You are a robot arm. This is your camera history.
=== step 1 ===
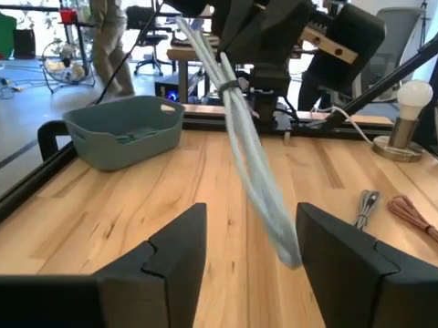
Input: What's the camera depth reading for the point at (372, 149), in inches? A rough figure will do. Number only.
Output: 25
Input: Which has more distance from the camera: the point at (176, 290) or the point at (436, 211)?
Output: point at (436, 211)
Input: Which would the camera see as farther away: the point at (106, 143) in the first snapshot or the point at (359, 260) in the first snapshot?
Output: point at (106, 143) in the first snapshot
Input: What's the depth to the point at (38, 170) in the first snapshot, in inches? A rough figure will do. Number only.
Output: 19
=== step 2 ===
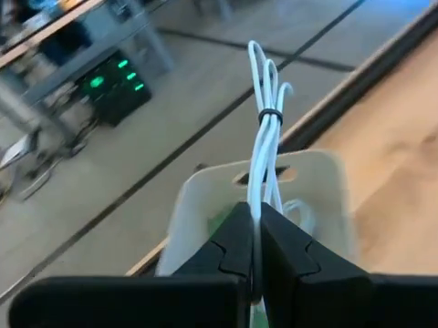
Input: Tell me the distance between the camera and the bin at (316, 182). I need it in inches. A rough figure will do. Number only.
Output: 10
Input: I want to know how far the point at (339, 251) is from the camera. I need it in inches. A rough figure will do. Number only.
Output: 10
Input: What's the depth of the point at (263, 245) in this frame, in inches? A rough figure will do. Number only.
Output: 3
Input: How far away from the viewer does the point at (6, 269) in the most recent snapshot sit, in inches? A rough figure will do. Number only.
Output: 78
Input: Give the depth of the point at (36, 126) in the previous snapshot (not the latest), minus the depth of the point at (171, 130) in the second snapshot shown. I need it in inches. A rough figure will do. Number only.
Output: 22
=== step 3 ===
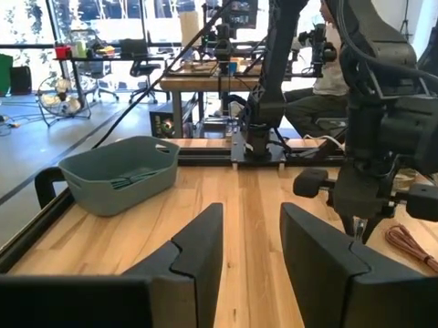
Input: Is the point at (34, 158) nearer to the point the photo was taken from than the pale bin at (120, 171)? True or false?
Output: false
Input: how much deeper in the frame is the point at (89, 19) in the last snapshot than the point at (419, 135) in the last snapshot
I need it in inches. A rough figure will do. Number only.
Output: 147
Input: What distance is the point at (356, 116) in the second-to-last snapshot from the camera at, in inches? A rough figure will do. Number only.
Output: 14
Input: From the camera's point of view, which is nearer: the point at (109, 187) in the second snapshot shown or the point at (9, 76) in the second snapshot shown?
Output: point at (109, 187) in the second snapshot shown
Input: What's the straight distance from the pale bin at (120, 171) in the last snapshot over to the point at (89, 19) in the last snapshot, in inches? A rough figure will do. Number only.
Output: 165
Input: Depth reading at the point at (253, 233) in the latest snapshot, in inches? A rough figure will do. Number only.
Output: 19
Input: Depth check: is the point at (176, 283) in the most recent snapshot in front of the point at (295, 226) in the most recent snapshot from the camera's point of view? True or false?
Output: true
